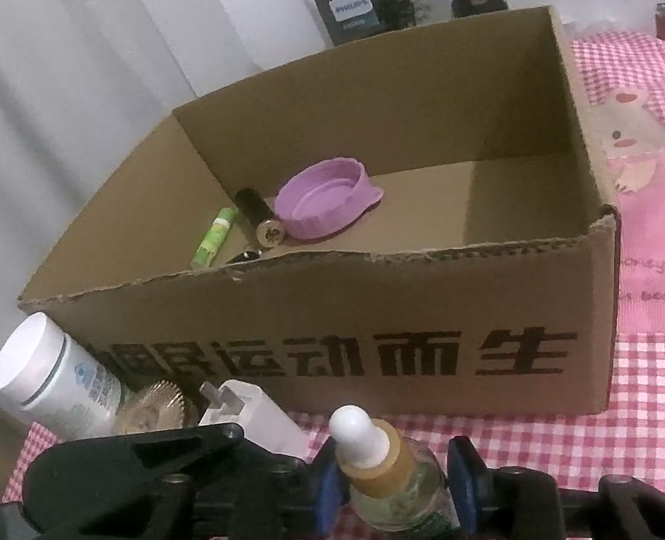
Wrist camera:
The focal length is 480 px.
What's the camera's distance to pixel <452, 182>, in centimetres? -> 32.9
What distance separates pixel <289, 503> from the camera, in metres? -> 0.089
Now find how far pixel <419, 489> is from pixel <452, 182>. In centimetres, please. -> 25.0
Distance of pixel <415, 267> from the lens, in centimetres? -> 13.5
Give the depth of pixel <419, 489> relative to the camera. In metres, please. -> 0.118
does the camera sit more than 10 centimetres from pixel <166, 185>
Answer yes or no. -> yes
